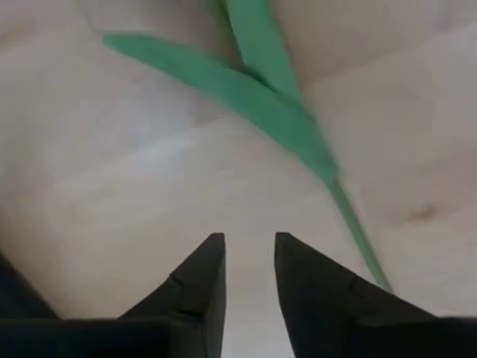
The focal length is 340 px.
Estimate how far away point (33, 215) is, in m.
0.19
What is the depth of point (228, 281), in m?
0.19
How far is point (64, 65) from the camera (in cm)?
14.0
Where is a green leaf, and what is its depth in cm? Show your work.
Location: (272, 111)
Opposite edges: (139, 34), (328, 152)
Apparent size = √((328 - 139)² + (152 - 34)²) = 223 px
True size ≈ 8.8 cm
Distance from the camera = focal length · true size / apparent size = 340 · 8.8 / 223 = 13.4 cm
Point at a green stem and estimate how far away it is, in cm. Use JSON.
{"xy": [358, 234], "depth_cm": 15.9}
